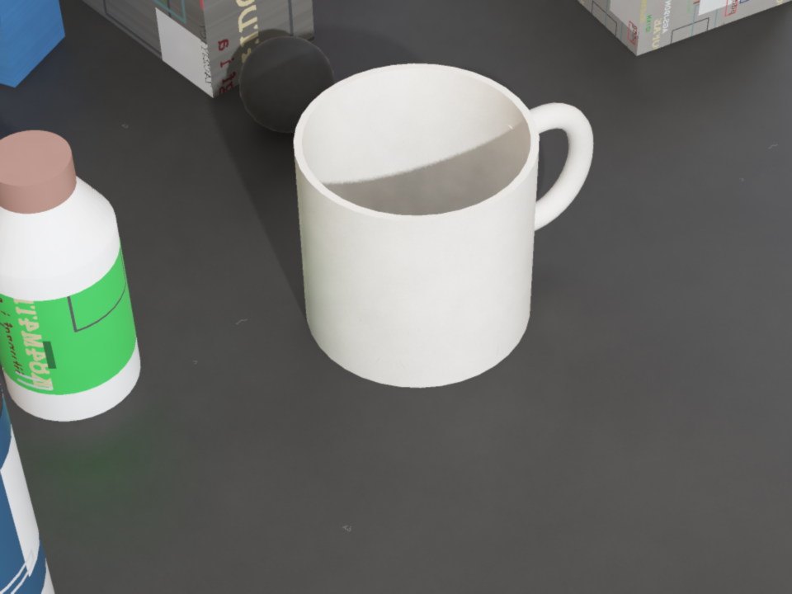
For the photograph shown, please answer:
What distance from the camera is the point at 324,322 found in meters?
0.684

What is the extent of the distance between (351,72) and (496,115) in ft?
0.519

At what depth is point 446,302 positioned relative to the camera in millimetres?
652

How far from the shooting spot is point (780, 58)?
82.8cm

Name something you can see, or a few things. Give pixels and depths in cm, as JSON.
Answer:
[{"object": "mug", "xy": [431, 266], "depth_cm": 63.8}]

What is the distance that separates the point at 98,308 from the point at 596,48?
0.307 meters

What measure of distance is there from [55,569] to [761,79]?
1.315 ft

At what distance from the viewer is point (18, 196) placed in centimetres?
60.8

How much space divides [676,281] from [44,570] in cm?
28.9

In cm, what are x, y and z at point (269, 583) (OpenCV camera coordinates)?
(-4.5, 10.1, 61.8)

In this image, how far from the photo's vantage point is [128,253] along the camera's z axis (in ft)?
2.425

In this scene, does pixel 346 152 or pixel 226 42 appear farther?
pixel 226 42

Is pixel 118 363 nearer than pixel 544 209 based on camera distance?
Yes

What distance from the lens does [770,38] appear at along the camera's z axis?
0.839 metres

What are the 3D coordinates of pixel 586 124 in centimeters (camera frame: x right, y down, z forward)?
(7.5, -6.8, 69.4)

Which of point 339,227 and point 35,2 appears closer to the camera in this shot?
point 339,227

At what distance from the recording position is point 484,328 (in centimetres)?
67.1

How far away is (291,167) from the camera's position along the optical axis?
0.777 metres
